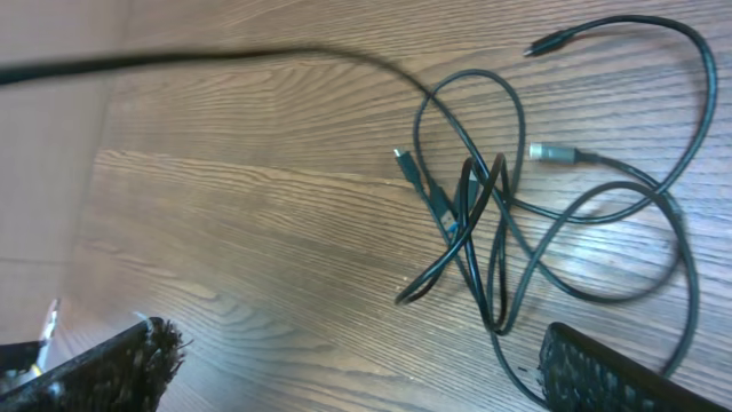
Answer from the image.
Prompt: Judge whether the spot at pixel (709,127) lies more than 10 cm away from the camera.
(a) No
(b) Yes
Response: (b)

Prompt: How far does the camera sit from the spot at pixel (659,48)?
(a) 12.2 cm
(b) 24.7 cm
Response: (b)

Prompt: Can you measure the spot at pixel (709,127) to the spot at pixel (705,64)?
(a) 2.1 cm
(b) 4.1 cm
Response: (b)

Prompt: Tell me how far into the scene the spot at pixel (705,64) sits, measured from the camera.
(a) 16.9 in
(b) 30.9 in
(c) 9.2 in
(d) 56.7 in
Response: (c)

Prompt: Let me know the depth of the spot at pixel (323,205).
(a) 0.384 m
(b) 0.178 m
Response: (a)

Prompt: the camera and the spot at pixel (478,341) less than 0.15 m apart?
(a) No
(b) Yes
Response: (a)

